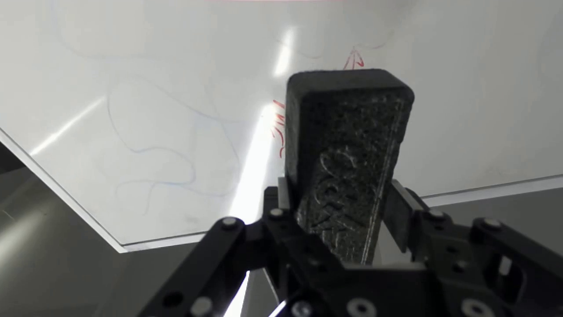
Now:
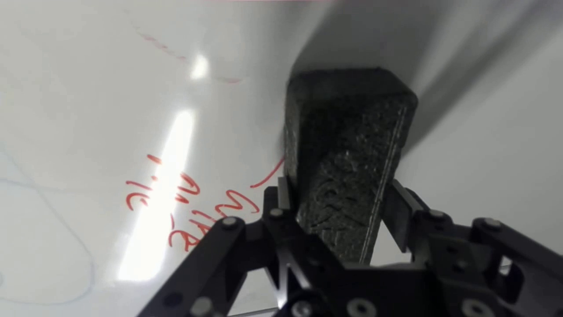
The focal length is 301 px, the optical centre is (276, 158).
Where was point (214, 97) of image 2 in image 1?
[304, 66]
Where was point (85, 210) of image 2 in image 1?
[239, 132]
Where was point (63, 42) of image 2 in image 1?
[241, 47]
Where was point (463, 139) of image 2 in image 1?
[450, 81]
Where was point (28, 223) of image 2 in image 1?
[212, 140]
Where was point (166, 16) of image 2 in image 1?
[284, 31]
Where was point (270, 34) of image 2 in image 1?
[330, 33]
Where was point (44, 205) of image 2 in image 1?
[221, 129]
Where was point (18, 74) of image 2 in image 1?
[222, 62]
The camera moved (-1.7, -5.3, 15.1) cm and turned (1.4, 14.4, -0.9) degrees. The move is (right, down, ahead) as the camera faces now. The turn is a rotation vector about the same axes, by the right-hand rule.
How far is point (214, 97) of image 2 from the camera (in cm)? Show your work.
Same point in image 1: (304, 66)
Lens distortion: small
With the camera's turn undone = (304, 66) rotated by (-1.4, -14.4, 0.9) degrees = (229, 73)
Disparity in y = 73 - 97 = -24 px
Pixels from centre = 73 - 158 = -85 px
Depth = (focal length · move down - pixels from centre · move ahead) / disparity = (301 · (-5.3) - (-85) · 15.1) / (-24) = (-1595.3 - (-1283.5)) / (-24) = -311.8 / (-24) = 13.0 cm
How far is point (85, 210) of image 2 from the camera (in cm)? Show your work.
Same point in image 1: (239, 132)
Lens distortion: small
With the camera's turn undone = (239, 132) rotated by (-1.4, -14.4, 0.9) degrees = (159, 137)
Disparity in x = 159 - 85 = 74 px
Pixels from centre = 159 - 276 = -117 px
Depth = (focal length · move right - pixels from centre · move ahead) / disparity = (301 · (-1.7) - (-117) · 15.1) / 74 = (-511.7 - (-1766.7)) / 74 = 1255 / 74 = 17.0 cm
